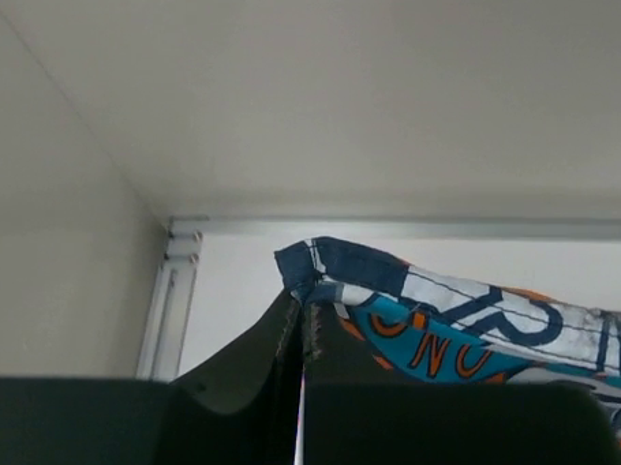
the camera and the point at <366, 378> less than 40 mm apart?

no

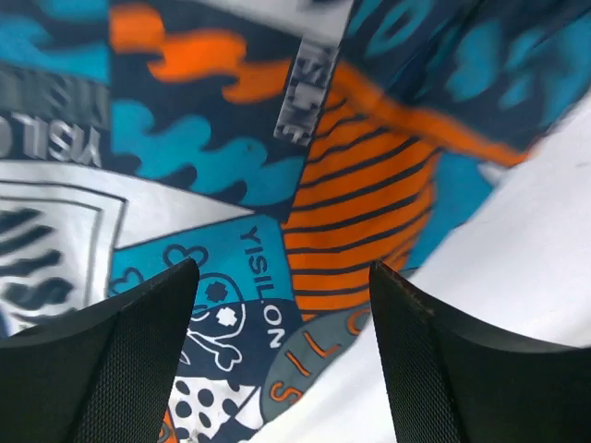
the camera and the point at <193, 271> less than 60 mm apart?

no

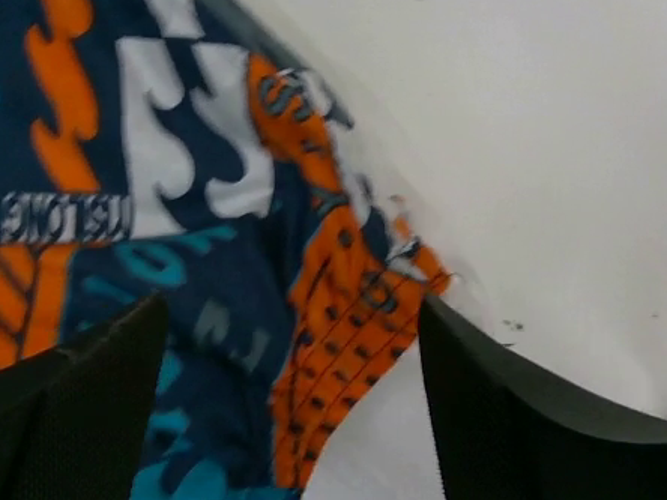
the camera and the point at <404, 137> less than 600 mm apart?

yes

